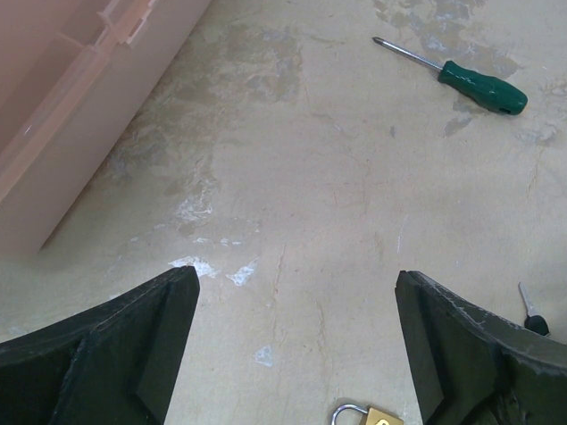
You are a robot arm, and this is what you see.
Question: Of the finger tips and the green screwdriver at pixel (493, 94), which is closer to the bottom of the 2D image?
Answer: the finger tips

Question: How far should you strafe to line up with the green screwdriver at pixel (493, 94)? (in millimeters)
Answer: right by 178

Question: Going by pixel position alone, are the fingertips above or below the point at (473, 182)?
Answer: below

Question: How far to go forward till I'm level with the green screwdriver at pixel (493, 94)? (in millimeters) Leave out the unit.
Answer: 247

